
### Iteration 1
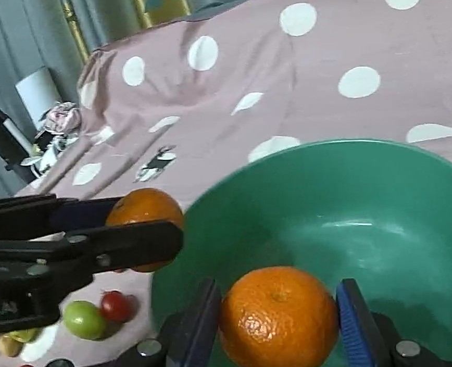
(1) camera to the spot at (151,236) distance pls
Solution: It's roughly 13.1 cm from the lens.
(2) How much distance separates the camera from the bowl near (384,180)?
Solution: About 22.4 cm from the camera.

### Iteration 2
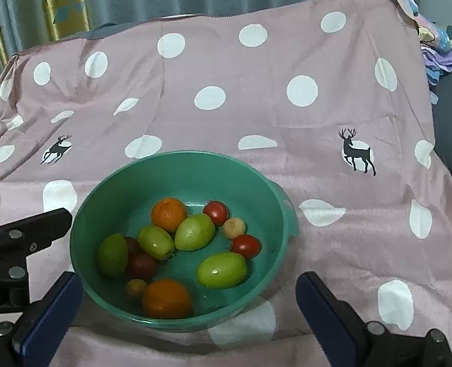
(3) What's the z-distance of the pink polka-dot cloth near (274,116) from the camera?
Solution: Its depth is about 50.8 cm.
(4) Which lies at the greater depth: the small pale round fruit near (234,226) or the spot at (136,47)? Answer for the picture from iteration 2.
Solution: The spot at (136,47) is the more distant one.
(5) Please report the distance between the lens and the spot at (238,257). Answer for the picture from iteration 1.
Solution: Close to 25.2 cm.
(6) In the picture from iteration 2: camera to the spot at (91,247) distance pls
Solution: Maybe 23.1 cm.
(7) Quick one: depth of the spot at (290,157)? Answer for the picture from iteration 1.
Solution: Its depth is about 24.9 cm.
